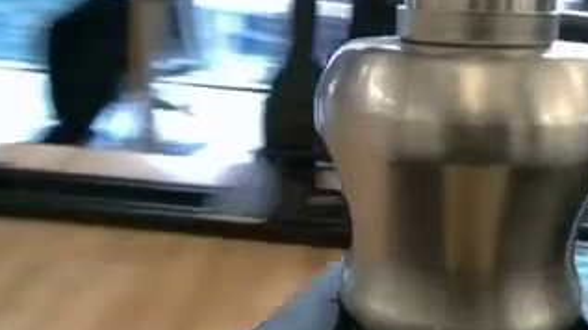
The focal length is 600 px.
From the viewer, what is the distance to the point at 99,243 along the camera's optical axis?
0.622 metres

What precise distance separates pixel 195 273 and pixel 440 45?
0.529 m

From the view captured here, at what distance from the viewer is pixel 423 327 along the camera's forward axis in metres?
0.072

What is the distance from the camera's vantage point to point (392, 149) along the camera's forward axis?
6.9cm

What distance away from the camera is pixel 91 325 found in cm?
49.8

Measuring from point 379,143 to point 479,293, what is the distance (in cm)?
2.2

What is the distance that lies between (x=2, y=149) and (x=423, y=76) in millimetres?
862

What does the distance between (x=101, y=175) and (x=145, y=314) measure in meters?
0.297

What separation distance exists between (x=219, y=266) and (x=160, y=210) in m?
0.128

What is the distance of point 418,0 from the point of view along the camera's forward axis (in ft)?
0.238

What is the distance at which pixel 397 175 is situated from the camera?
0.229 ft

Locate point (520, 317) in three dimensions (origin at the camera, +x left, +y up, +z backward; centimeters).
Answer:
(-2.8, -1.9, -7.1)

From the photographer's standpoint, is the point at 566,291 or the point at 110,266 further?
the point at 110,266

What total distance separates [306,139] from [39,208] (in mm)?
313

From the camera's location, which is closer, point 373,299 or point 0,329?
point 373,299

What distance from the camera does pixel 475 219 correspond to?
0.068 meters

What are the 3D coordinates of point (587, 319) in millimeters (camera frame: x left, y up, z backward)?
(-38, -20, -73)

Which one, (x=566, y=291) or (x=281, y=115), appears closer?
(x=566, y=291)

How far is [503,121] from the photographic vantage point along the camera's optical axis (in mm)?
64

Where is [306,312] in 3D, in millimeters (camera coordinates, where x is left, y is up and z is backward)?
(-2, -20, -82)

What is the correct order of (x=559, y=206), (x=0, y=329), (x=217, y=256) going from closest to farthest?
1. (x=559, y=206)
2. (x=0, y=329)
3. (x=217, y=256)

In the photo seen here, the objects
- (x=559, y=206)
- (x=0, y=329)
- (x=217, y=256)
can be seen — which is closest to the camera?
(x=559, y=206)

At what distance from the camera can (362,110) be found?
0.072 meters
